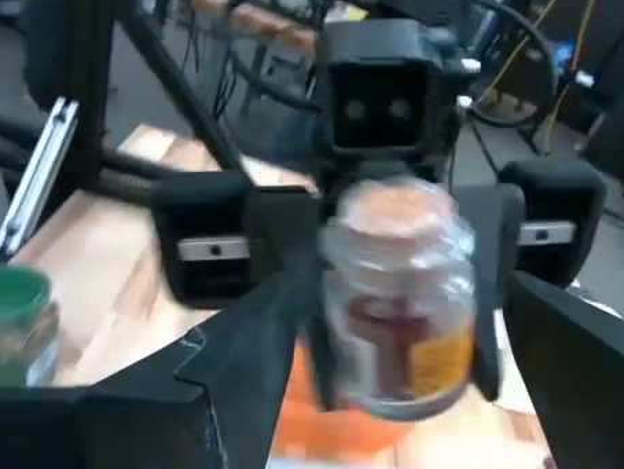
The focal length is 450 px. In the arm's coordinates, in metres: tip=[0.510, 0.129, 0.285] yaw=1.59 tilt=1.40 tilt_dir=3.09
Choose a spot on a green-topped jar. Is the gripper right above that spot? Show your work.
Green-topped jar: at (6, 326)
Going straight down, the gripper lands at: (412, 294)
Gap right in the image ≈ -0.167 m
Gap up in the image ≈ 0.106 m, after correcting for the viewing angle (in raw pixels, the point is below the landing spot)
Image right, in the arm's axes = (cos(yaw), sin(yaw)) = (cos(1.59), sin(1.59)) = (-0.019, 1.000)
Image up, in the arm's axes = (-sin(yaw), cos(yaw)) = (-1.000, -0.019)
Move = gap right × image right + gap up × image up = -0.167 × (-0.019, 1.000) + 0.106 × (-1.000, -0.019) = (-0.103, -0.169) m
Goal = tip + move = (0.510, 0.129) + (-0.103, -0.169) = (0.407, -0.040) m
Distance to move = √((-0.103)² + (-0.169)²) = 0.198 m
Lined up (within 0.02 m)? 0.198 ≥ 0.02, so no
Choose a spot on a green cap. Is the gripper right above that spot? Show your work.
Green cap: at (3, 295)
Going straight down, the gripper lands at: (412, 294)
Gap right in the image ≈ -0.176 m
Gap up in the image ≈ 0.118 m
Image right, in the arm's axes = (cos(yaw), sin(yaw)) = (cos(1.59), sin(1.59)) = (-0.019, 1.000)
Image up, in the arm's axes = (-sin(yaw), cos(yaw)) = (-1.000, -0.019)
Move = gap right × image right + gap up × image up = -0.176 × (-0.019, 1.000) + 0.118 × (-1.000, -0.019) = (-0.115, -0.178) m
Goal = tip + move = (0.510, 0.129) + (-0.115, -0.178) = (0.395, -0.049) m
Distance to move = √((-0.115)² + (-0.178)²) = 0.212 m
Lined up (within 0.02 m)? 0.212 ≥ 0.02, so no
